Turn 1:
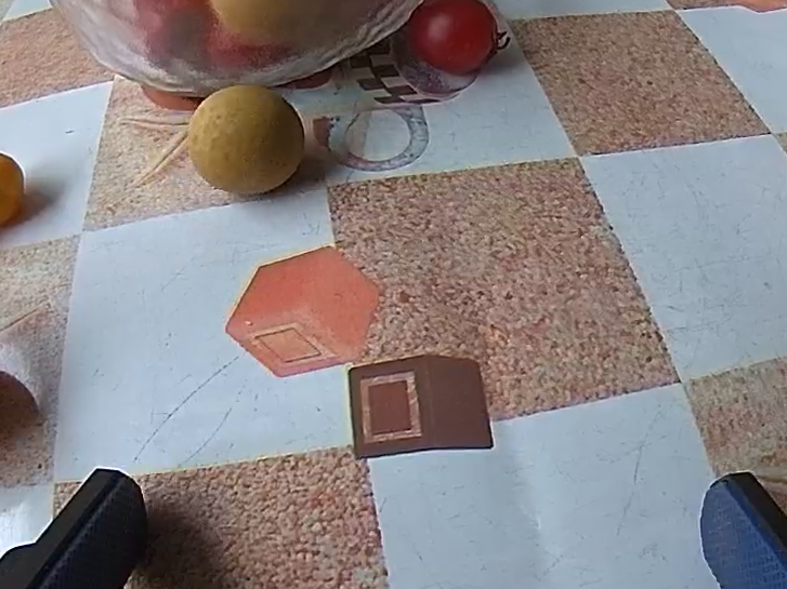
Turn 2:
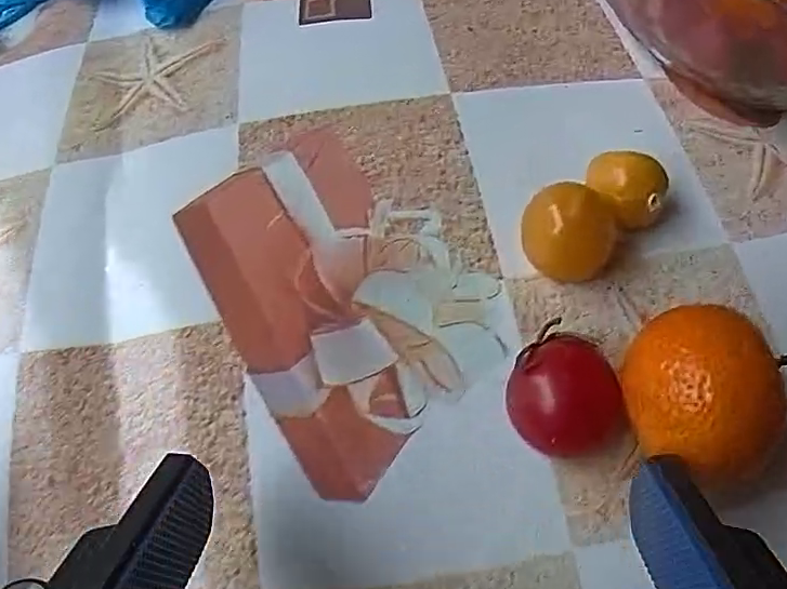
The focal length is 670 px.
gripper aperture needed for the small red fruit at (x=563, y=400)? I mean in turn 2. 1.0 inches
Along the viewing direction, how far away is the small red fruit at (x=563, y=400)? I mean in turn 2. 4.8 inches
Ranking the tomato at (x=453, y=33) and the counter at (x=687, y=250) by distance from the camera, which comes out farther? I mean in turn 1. the tomato
